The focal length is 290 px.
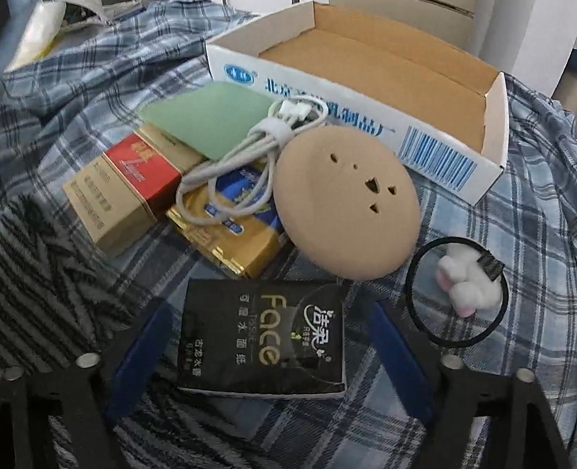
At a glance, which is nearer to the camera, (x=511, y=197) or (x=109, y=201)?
(x=109, y=201)

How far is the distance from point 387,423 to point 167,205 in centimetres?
15.6

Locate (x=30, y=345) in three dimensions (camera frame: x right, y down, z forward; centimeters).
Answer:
(-11.6, 5.3, 8.6)

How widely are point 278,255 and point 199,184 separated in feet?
0.176

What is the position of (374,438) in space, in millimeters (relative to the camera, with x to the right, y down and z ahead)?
(39, 89, 101)

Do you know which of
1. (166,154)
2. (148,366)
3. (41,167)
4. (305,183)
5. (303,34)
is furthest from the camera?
(303,34)

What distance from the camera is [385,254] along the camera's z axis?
4.97 inches

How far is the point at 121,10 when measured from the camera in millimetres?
352

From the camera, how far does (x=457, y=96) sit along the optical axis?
24.1cm

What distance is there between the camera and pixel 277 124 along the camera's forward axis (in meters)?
0.144

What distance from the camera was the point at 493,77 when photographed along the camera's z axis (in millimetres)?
225

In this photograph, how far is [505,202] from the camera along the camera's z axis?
0.173 meters

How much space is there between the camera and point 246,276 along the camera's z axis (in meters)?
0.126

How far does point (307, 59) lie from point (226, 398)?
0.290 meters

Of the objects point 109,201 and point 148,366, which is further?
point 109,201

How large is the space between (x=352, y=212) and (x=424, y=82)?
0.217m

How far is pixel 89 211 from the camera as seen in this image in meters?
0.126

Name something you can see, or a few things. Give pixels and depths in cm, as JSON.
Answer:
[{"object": "flat black tissue pack", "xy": [263, 337], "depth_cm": 10.4}, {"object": "white plush charm", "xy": [457, 290], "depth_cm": 10.9}]
